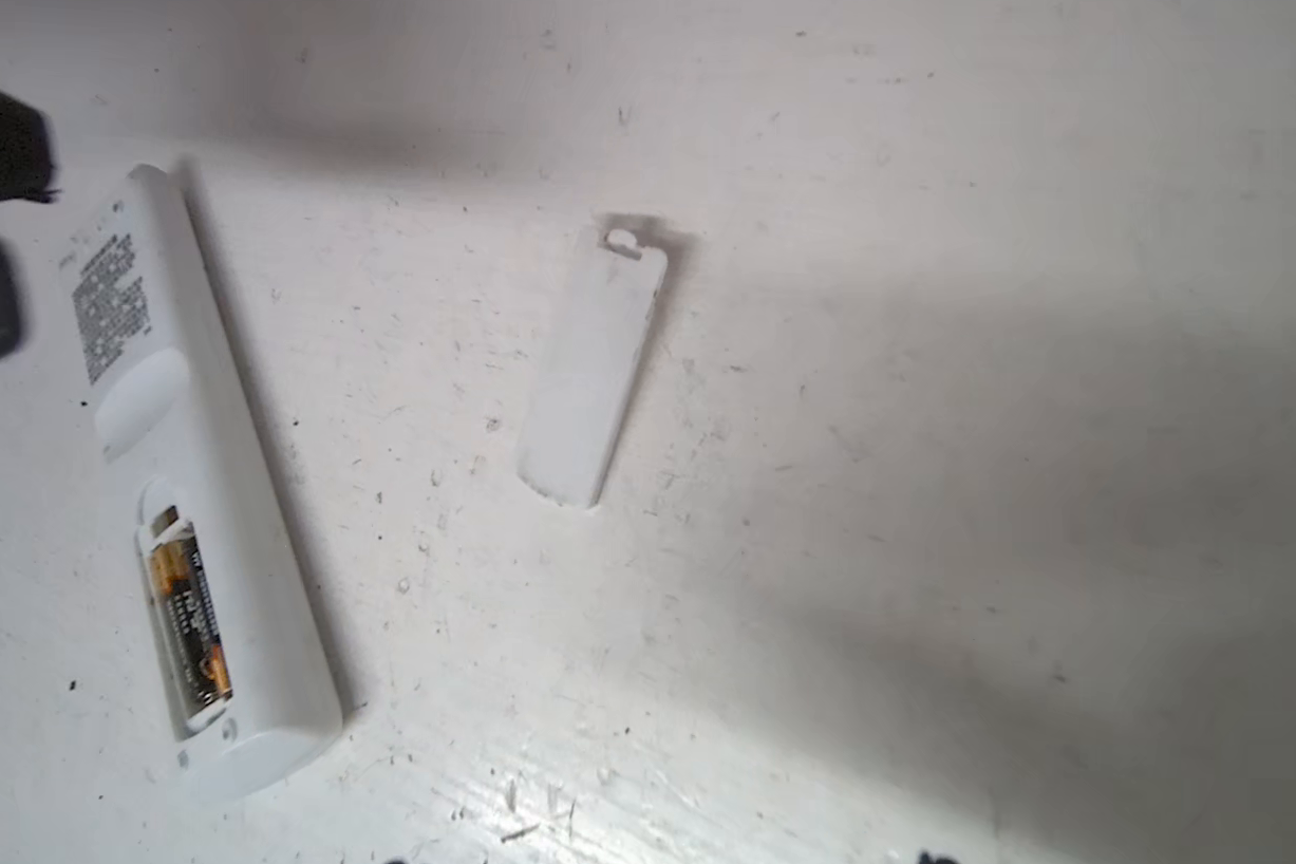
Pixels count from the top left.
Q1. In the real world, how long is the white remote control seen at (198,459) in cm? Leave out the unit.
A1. 18.0

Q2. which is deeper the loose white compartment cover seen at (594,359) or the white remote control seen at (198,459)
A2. white remote control

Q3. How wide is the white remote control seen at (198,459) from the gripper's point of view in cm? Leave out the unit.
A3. 5.1

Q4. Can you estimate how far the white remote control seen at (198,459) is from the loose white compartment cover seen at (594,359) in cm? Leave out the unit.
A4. 12.0

